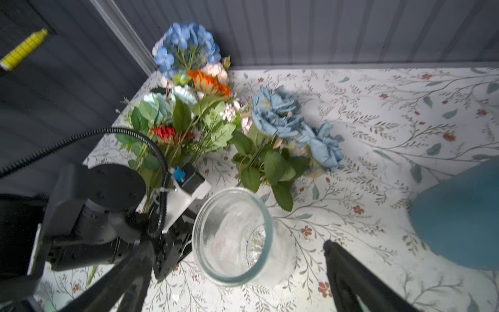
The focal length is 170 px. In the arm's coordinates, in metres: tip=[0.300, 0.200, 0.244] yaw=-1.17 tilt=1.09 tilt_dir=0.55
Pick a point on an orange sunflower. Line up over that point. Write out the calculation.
Orange sunflower: at (207, 83)
Spot straight below the gripper: (255, 259)
Error right in the picture ≈ -0.101 m
Error up in the picture ≈ 0.293 m
Picture right, in the arm's axes = (cos(yaw), sin(yaw)) = (cos(-1.17), sin(-1.17)) = (0.390, -0.921)
Picture up, in the arm's axes = (-sin(yaw), cos(yaw)) = (0.921, 0.390)
Move = error right × picture right + error up × picture up = -0.101 × (0.390, -0.921) + 0.293 × (0.921, 0.390) = (0.230, 0.207) m
New position = tip + move = (0.300, 0.200) + (0.230, 0.207) = (0.530, 0.407) m
Length of the move = √(0.230² + 0.207²) = 0.309 m
Lined up before moving (within 0.02 m)? 0.309 ≥ 0.02, so no
